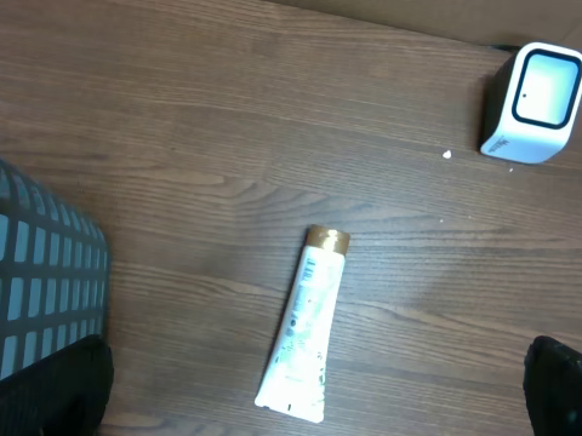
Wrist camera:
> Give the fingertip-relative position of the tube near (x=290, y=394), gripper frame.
Left 0.9 inches / down 11.5 inches / forward 9.2 inches
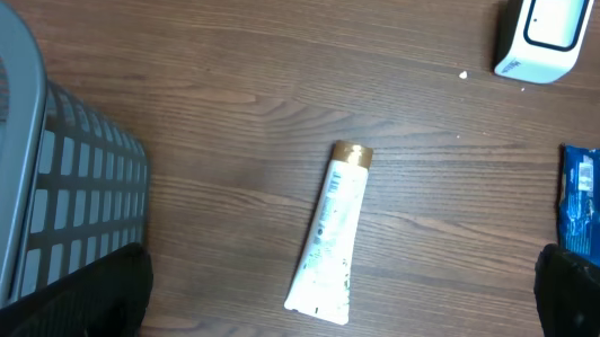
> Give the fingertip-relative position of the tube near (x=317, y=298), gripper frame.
Left 0.9 inches / down 11.5 inches / forward 9.2 inches
